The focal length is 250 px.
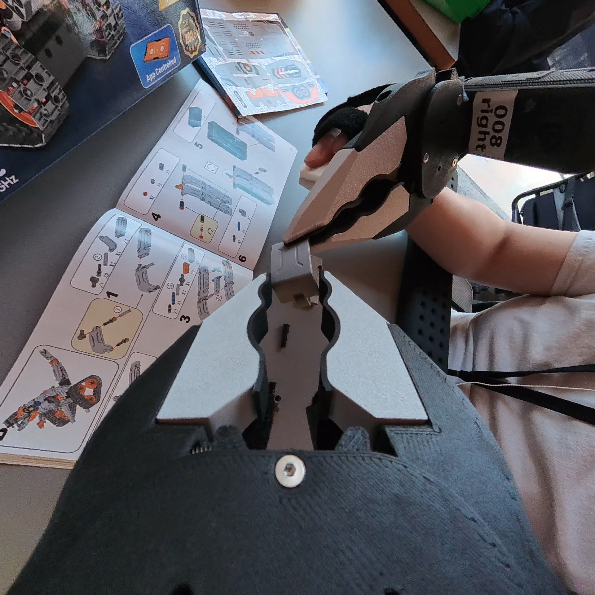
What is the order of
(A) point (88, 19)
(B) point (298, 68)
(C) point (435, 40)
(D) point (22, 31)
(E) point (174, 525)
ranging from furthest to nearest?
(C) point (435, 40) > (B) point (298, 68) > (A) point (88, 19) > (D) point (22, 31) > (E) point (174, 525)

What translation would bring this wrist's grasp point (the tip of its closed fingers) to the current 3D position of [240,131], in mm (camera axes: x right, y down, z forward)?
(-64, -173, 129)

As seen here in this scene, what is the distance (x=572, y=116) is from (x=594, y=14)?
106.7 cm

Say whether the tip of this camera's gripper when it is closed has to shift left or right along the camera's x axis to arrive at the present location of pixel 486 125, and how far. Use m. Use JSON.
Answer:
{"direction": "right", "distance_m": 0.128}

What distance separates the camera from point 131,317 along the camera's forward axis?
187 millimetres

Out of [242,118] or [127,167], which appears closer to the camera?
[127,167]

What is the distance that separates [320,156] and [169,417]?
0.566ft

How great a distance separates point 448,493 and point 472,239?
1.315 ft

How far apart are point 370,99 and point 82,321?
0.255 metres

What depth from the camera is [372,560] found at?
0.040 m

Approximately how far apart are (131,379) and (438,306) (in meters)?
0.385

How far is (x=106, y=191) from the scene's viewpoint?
20.3 centimetres

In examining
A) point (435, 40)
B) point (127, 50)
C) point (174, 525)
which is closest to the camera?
point (174, 525)

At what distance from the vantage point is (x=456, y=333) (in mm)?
423

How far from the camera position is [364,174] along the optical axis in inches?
5.87

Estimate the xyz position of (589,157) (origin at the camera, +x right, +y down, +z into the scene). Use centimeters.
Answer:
(15.2, -7.3, 12.9)

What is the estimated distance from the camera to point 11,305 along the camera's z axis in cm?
16.3

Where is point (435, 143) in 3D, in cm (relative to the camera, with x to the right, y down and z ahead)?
(9.4, -10.4, 16.9)

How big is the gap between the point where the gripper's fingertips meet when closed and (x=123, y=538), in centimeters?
12.7

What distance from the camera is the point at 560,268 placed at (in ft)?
1.104

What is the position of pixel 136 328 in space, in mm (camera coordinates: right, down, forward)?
(-121, 24, 188)

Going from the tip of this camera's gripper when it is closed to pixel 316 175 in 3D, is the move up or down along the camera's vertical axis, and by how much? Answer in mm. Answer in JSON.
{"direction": "up", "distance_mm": 68}

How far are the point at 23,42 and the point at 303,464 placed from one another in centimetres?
24.3

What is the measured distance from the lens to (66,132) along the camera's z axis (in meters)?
0.168

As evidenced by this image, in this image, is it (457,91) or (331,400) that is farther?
(457,91)

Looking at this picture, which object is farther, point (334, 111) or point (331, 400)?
point (334, 111)

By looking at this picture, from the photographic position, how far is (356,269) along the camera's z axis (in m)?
0.330
